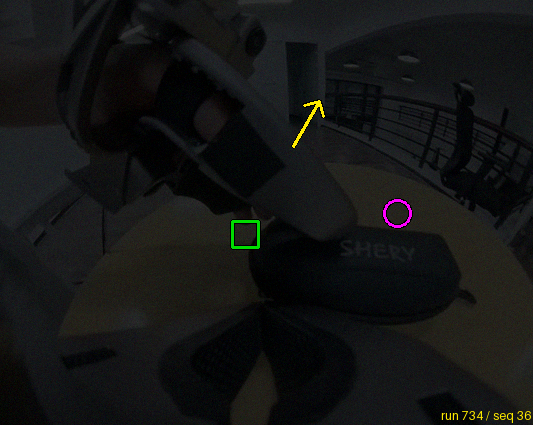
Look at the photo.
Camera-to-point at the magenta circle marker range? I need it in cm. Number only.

19.3

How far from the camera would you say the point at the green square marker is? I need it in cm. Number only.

19.0

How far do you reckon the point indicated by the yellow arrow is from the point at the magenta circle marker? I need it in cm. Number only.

500.0

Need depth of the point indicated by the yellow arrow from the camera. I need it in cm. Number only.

395.7

